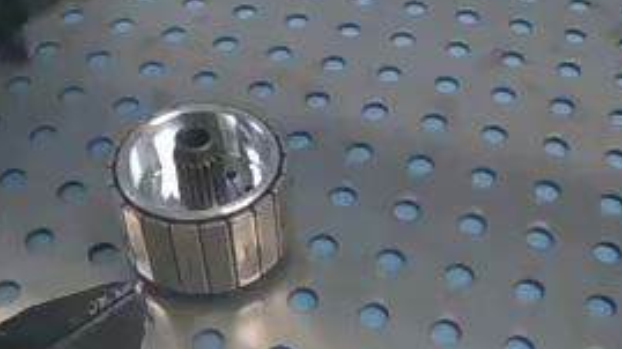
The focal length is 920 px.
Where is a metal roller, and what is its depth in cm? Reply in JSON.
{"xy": [200, 172], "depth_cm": 18.8}
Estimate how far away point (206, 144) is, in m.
0.192
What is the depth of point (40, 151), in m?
0.229
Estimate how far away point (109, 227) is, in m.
0.214
